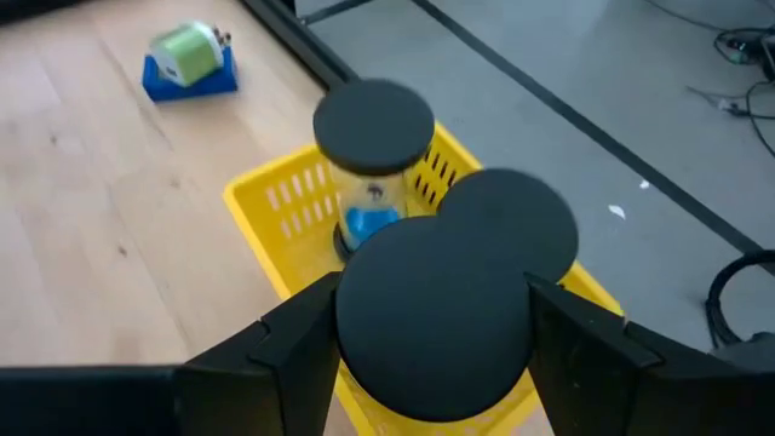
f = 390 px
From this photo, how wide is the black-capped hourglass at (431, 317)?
I'd put it at 4.3 cm.
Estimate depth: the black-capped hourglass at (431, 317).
It's about 8.8 cm away.
